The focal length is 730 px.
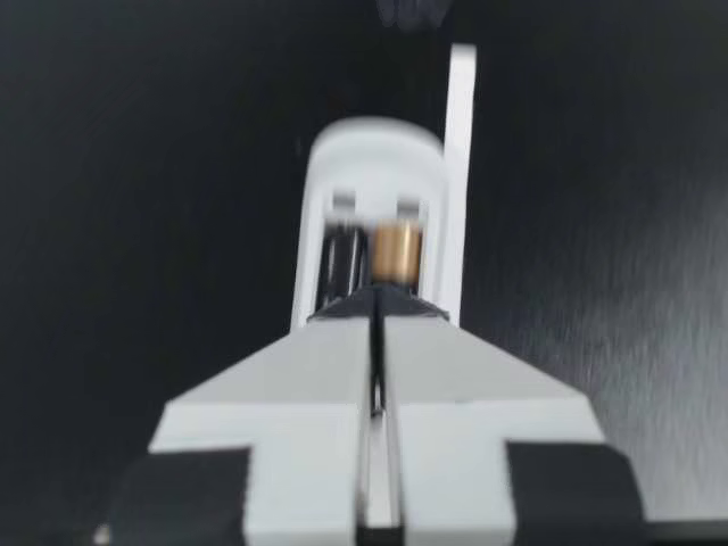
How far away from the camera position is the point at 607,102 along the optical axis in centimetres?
25.2

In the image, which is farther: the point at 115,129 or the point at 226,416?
the point at 115,129

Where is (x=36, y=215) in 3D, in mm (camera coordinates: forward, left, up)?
(238, 115, 18)

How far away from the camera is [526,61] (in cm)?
25.5

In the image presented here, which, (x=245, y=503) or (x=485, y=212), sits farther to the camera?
(x=485, y=212)

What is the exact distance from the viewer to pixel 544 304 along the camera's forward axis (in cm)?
23.6

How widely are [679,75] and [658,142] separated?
0.027 metres

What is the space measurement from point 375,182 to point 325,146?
21mm

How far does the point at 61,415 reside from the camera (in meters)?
0.225

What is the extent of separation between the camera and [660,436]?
0.749ft

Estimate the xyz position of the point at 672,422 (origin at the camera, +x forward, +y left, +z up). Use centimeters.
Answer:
(22.9, -9.1, -4.9)

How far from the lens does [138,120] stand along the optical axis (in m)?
0.246

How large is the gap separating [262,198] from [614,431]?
13.6cm

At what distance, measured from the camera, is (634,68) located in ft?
0.837

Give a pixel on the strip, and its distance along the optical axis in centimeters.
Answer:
[461,171], 24.4 centimeters

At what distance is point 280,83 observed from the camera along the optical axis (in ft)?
0.822
